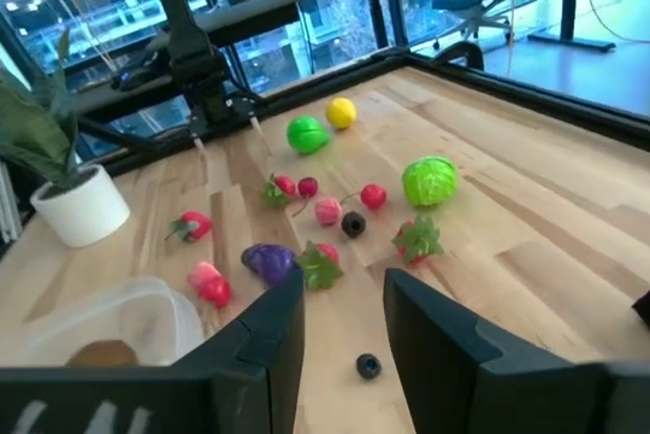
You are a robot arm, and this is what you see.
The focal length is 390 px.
In the camera's view, should the gripper head left or right to get from the green ball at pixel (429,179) to the glossy purple eggplant? Left.
To guide a person at the camera from the green ball to the glossy purple eggplant, do I say go right or left? Left.
